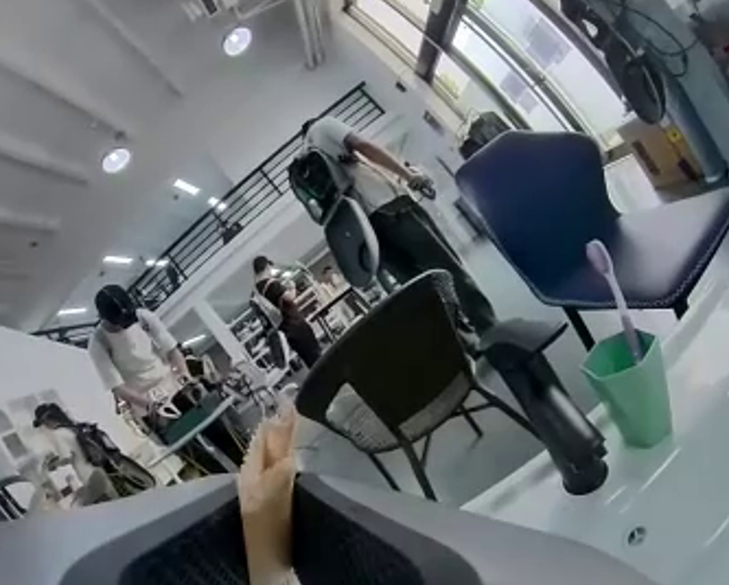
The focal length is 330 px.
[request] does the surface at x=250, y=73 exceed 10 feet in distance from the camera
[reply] Yes
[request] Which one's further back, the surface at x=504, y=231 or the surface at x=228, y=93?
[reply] surface at x=228, y=93
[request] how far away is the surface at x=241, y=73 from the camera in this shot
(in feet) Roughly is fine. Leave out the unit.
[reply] 17
